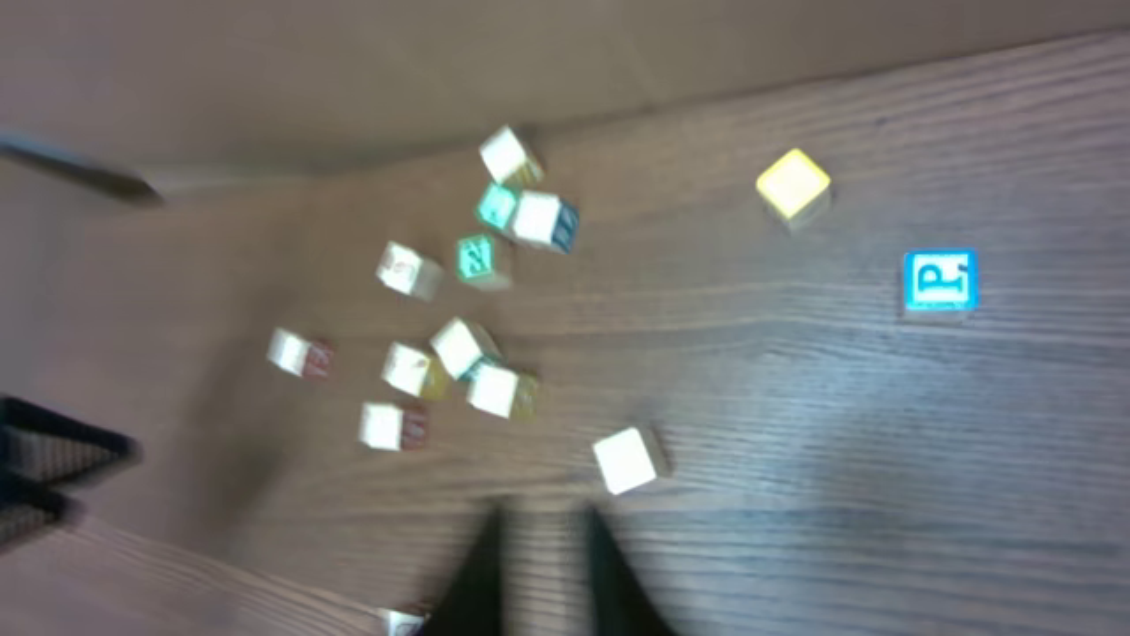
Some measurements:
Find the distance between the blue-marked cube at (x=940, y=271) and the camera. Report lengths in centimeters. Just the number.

28.0

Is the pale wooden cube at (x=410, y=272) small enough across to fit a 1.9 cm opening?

nope

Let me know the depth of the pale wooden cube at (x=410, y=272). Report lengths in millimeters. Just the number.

439

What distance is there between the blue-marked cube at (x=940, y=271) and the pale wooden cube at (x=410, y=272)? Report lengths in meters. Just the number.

0.341

